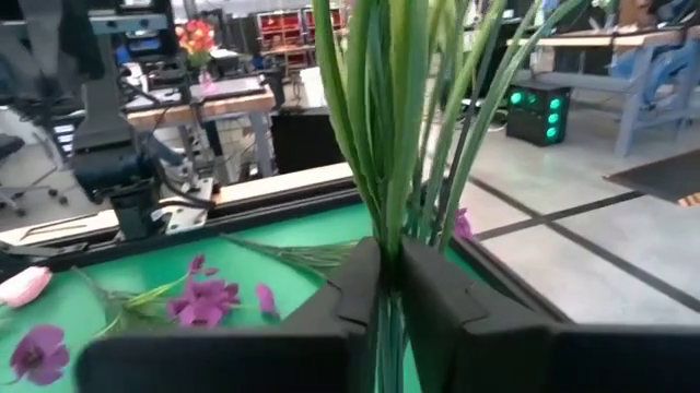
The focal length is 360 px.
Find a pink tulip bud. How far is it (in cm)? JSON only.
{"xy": [20, 289], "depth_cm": 38.3}
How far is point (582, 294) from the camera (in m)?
1.398
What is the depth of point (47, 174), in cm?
333.7
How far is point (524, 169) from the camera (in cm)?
252.2
